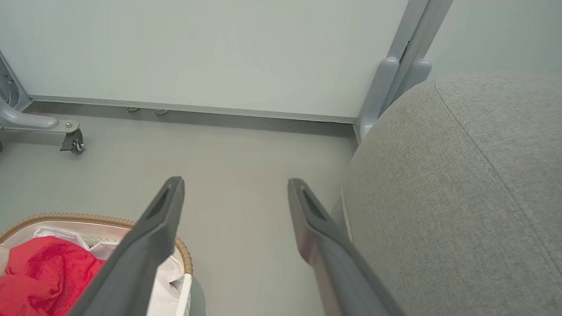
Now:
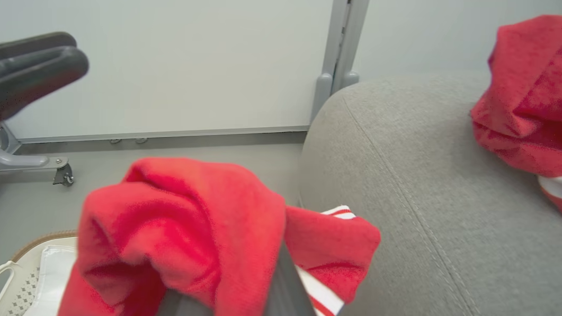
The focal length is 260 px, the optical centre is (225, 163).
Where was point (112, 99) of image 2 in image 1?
[133, 61]
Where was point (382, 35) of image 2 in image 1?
[474, 17]
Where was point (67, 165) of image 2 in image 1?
[78, 130]
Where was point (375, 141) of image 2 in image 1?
[498, 164]
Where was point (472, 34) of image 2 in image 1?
out of view
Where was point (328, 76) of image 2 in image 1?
[394, 61]
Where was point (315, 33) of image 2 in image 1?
[390, 4]
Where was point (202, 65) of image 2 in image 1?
[242, 30]
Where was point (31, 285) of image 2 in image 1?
hidden
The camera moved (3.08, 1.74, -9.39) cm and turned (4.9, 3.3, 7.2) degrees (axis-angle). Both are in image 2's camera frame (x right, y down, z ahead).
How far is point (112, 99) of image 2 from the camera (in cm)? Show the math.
Same point in image 1: (133, 61)
Lens distortion: small
With the camera's turn undone = (133, 61) rotated by (-4.9, -3.3, -7.2) degrees = (108, 97)
Disparity in x = 108 - 112 = -4 px, too small to triangulate
Depth ~ 72.3 cm
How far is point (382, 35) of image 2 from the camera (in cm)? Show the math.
Same point in image 1: (474, 17)
Lens distortion: too large to triangulate
Depth ~ 59.9 cm
